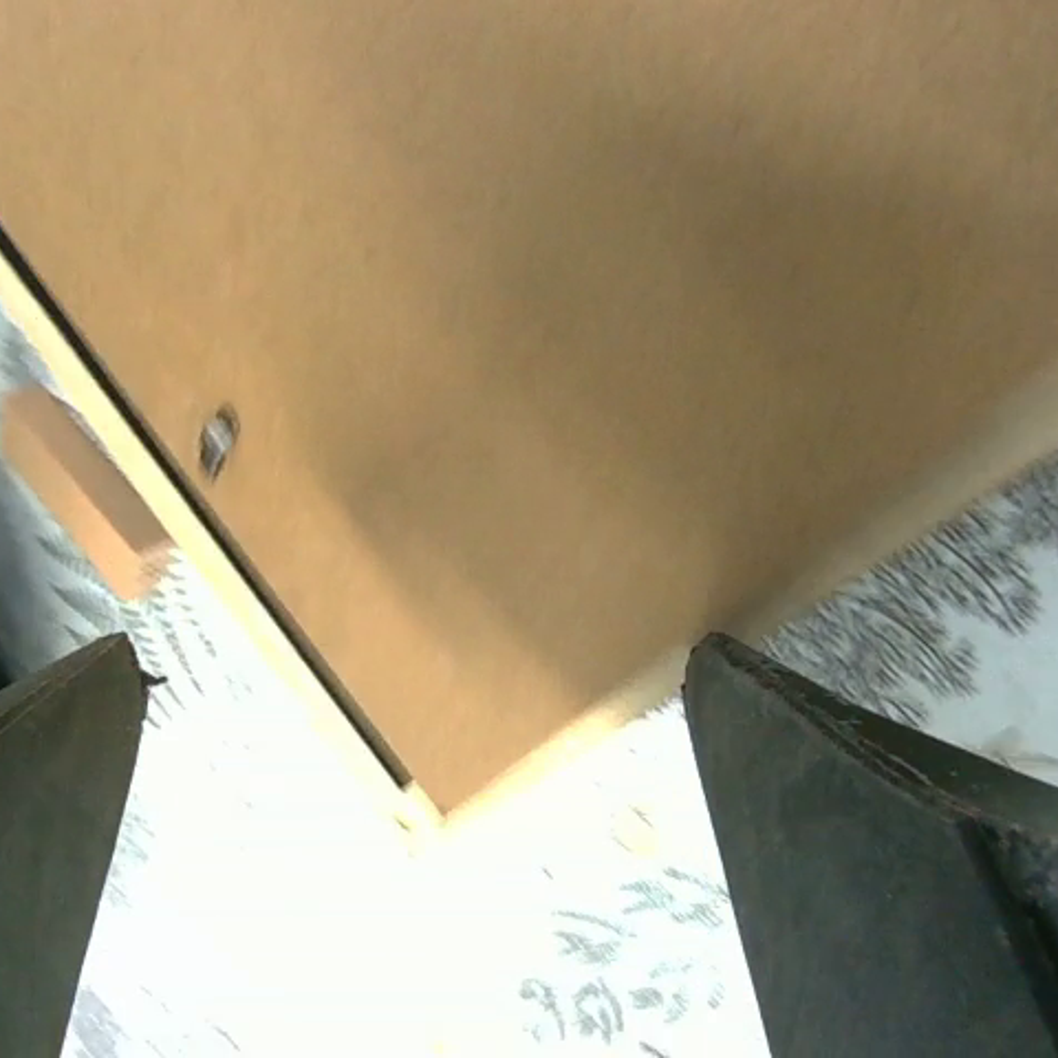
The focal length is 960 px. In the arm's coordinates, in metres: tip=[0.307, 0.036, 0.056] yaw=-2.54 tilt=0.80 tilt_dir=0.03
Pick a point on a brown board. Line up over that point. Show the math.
Brown board: at (618, 274)
Spot straight below the gripper: (523, 584)
Gap right in the picture ≈ 0.015 m
Gap up in the picture ≈ 0.057 m
Picture right, in the arm's axes = (cos(yaw), sin(yaw)) = (cos(-2.54), sin(-2.54)) = (-0.824, -0.566)
Picture up, in the arm's axes = (-sin(yaw), cos(yaw)) = (0.566, -0.824)
Move = gap right * picture right + gap up * picture up = 0.015 * (-0.824, -0.566) + 0.057 * (0.566, -0.824) = (0.020, -0.055) m
Target = tip + move = (0.307, 0.036) + (0.020, -0.055) = (0.327, -0.019) m
Distance to move = sqrt(0.020^2 + (-0.055)^2) = 0.059 m
Lined up before moving (within 0.02 m)? 0.059 >= 0.02, so no
